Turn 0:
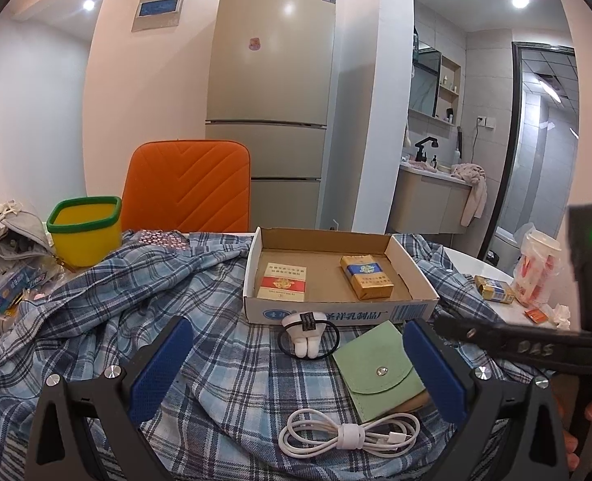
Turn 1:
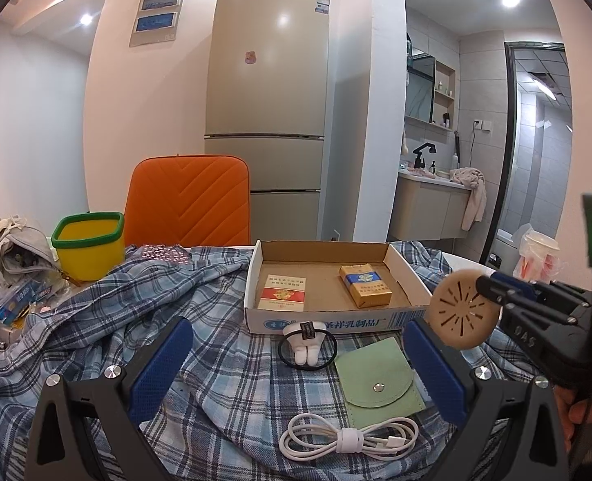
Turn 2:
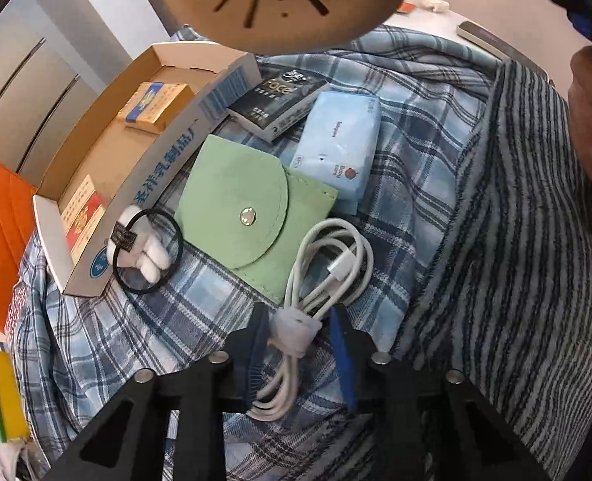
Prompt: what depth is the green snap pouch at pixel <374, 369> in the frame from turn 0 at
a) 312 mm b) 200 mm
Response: b

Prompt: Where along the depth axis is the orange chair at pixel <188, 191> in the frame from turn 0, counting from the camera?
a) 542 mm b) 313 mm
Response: a

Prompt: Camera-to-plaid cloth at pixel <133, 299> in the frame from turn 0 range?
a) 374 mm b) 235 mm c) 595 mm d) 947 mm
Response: b

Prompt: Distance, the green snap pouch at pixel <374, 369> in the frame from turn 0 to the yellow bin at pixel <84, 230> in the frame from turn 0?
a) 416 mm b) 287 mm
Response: a

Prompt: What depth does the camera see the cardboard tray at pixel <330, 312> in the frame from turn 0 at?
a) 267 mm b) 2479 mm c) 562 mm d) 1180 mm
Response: a

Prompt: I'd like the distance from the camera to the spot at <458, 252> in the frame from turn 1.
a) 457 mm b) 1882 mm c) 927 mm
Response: b

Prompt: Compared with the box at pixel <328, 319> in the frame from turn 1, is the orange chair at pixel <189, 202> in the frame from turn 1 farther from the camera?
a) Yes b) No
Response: a

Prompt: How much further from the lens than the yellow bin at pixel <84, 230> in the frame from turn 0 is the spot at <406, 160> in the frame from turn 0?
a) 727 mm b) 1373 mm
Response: b

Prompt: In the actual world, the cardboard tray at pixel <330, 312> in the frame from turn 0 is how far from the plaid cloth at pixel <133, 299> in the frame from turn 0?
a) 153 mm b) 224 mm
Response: b

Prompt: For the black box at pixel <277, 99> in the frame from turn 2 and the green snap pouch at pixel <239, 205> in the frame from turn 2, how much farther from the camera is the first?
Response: 21 mm

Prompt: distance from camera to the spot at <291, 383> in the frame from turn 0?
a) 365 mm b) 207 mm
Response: b

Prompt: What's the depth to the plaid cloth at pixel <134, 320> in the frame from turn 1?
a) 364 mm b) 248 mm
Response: b

